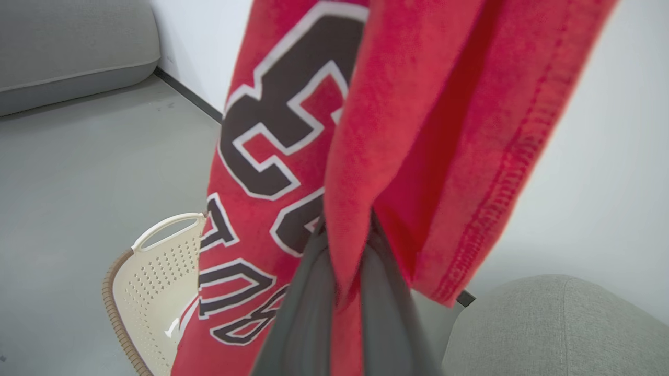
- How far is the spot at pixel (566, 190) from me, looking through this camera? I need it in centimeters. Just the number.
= 41.1
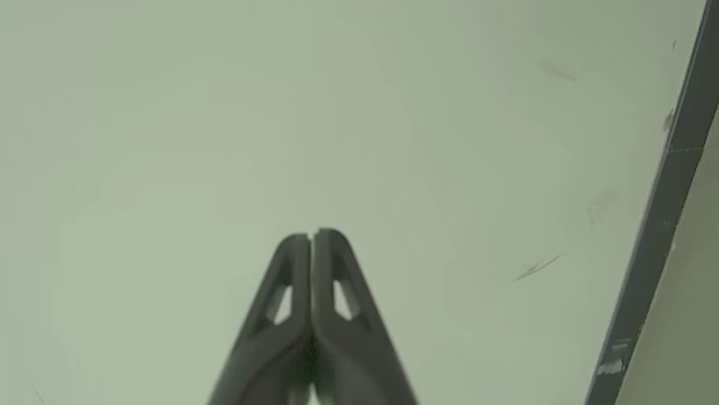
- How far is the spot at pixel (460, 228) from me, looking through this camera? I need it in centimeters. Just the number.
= 69.3
